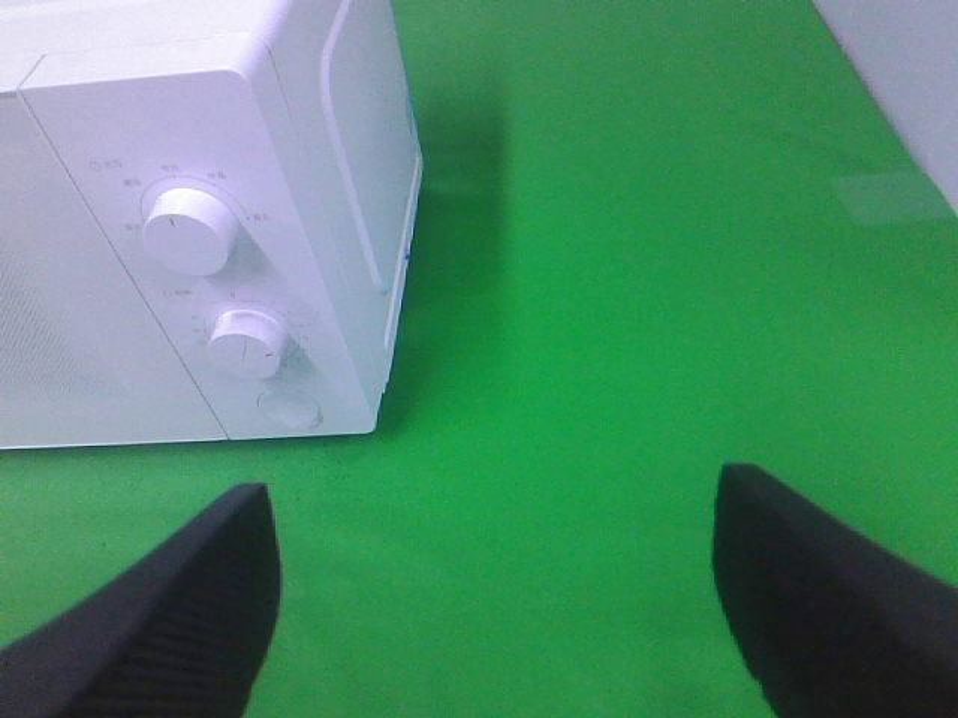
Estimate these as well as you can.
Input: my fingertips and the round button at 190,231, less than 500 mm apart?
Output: Yes
